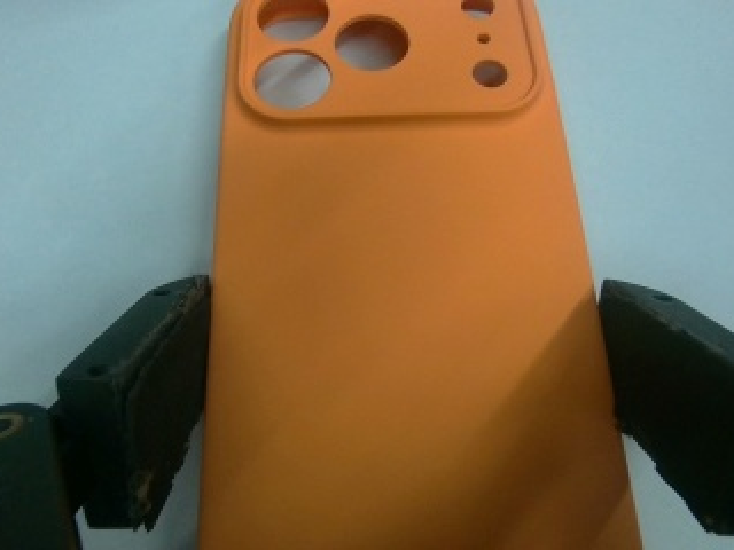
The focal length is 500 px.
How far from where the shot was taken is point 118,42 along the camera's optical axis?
125 millimetres

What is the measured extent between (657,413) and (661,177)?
0.074 m

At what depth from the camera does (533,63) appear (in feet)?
0.322

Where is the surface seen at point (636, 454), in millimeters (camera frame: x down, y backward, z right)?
(34, -93, 50)

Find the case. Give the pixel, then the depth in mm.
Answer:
[402,285], 83 mm

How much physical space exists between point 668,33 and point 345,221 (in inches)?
4.54

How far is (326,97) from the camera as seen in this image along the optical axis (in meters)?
0.093

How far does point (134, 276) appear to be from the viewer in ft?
0.354

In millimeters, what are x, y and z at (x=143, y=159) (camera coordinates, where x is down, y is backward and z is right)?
(-27, -116, -53)

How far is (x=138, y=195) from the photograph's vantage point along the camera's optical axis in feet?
0.372

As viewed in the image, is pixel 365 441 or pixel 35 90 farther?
pixel 35 90

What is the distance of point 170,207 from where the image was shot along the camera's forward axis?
11.3cm

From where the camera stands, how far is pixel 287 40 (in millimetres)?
108

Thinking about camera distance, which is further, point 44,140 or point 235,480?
point 44,140

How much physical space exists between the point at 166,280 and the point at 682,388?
0.097 m

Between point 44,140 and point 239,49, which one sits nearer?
point 239,49

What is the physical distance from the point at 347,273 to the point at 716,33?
0.132 meters

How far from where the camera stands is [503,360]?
8.0 cm
